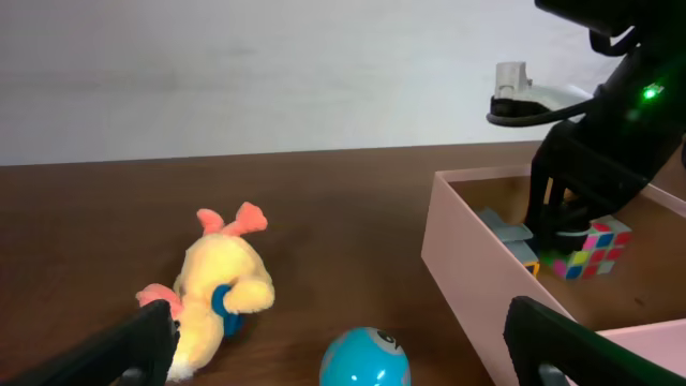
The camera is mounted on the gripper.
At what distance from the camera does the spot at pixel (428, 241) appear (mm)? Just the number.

361

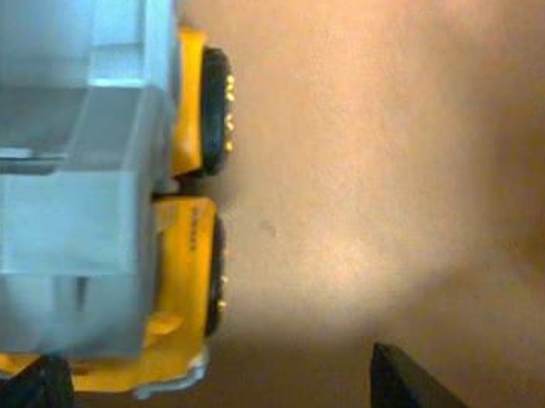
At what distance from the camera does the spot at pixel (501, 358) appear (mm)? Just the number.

158

